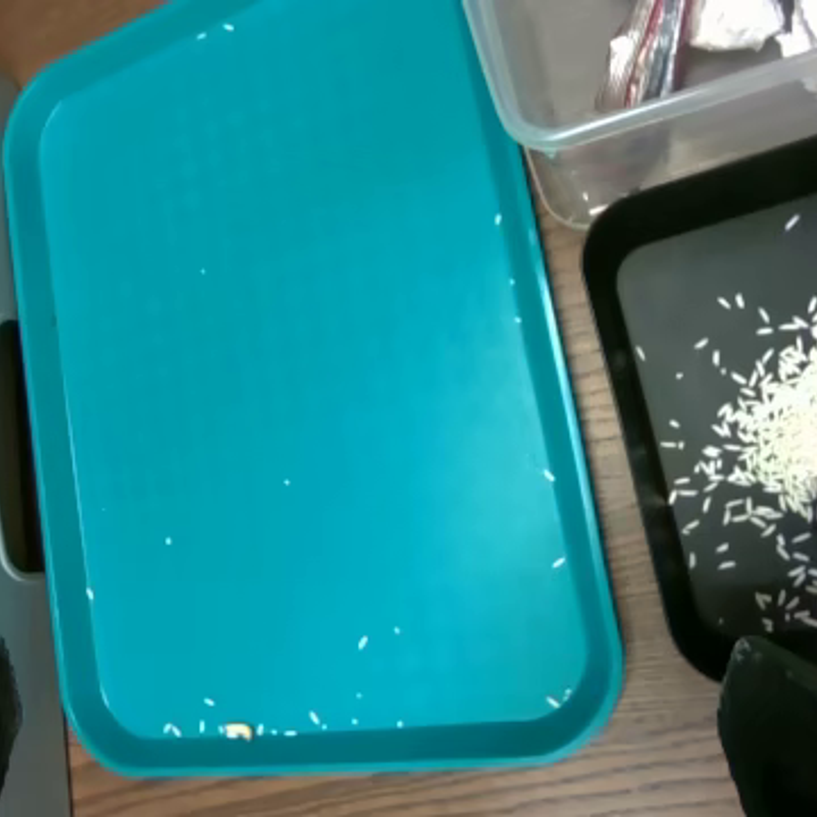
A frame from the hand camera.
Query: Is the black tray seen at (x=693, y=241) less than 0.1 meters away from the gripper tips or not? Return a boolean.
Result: False
